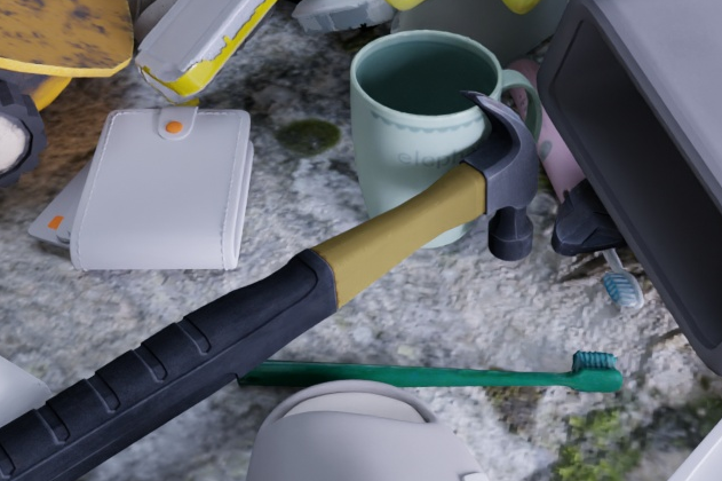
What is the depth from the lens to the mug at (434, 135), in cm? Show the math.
Edges: (358, 181), (535, 88)
Real span across the view ≈ 11.3 cm
Span in the image = √((535 - 358)² + (181 - 88)²) = 200 px
Focal length ≈ 1050 px
Distance = focal length × real span / span in the image = 1050 × 11.3 / 200 = 59.3 cm
